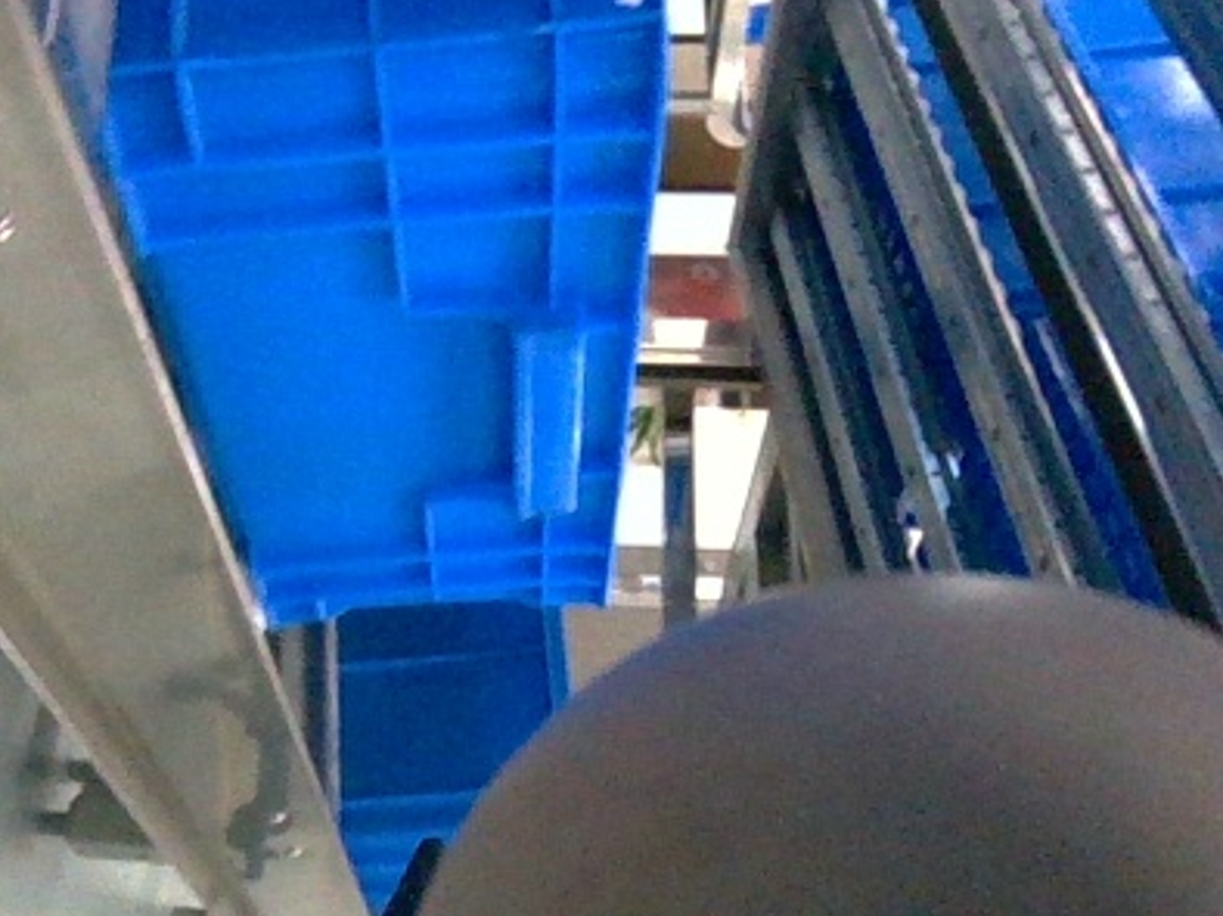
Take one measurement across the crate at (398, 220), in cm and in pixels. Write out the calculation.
True size: about 15.1 cm
Endpoints: (128, 220), (647, 220)
Size in the image = 647 - 128 = 519 px
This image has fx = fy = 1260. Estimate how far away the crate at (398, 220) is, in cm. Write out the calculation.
Depth = focal length * true size / size in the image = 1260 * 15.1 / 519 = 36.7 cm
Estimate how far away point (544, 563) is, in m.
0.51
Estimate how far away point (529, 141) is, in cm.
34.4
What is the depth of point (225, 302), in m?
0.39
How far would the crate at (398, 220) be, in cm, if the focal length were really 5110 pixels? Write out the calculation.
Depth = focal length * true size / size in the image = 5110 * 15.1 / 519 = 148.7 cm
